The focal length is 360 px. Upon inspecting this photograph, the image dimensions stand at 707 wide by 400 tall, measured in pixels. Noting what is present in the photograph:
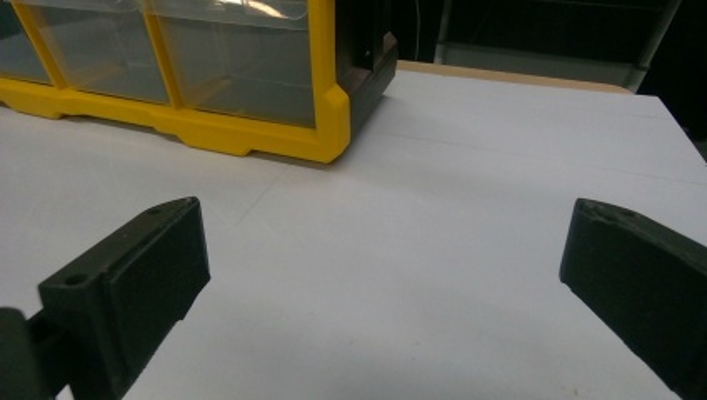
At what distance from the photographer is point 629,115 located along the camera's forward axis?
317 millimetres

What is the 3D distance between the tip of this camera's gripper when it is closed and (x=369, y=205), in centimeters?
11.1

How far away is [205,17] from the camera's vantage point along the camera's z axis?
20.9 centimetres

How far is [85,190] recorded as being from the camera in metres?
0.236

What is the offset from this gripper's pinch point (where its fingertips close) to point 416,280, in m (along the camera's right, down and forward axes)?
(0.022, 0.033, 0.066)

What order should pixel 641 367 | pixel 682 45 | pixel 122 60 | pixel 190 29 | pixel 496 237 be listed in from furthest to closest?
1. pixel 682 45
2. pixel 122 60
3. pixel 190 29
4. pixel 496 237
5. pixel 641 367

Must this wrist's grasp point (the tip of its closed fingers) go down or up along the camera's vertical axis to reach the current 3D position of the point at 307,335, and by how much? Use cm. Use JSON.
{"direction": "down", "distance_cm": 5.2}

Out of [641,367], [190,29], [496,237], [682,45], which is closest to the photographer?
[641,367]

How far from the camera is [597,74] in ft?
4.693

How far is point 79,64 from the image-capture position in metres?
0.283

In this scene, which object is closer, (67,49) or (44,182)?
(44,182)

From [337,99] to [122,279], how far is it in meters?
0.174

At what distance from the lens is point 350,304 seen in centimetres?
16.9

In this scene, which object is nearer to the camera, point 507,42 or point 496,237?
point 496,237

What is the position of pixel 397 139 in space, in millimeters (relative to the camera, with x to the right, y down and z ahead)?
(35, -48, 286)

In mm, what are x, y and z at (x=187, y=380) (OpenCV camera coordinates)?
(-65, 71, 141)

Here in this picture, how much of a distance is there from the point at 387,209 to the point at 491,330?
0.296 feet

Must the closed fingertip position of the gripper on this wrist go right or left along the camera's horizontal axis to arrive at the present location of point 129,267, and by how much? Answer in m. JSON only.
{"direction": "left", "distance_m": 0.048}

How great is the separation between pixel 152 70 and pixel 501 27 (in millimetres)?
1497

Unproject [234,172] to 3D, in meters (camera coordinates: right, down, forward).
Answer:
(-0.082, -0.019, 0.252)

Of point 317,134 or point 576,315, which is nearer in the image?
point 576,315

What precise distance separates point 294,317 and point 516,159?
19.5 centimetres

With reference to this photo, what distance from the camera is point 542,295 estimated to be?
171 millimetres

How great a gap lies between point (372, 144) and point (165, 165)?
0.152 meters

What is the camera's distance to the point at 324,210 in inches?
8.67

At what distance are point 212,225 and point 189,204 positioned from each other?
0.134 m

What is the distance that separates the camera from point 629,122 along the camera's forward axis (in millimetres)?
308
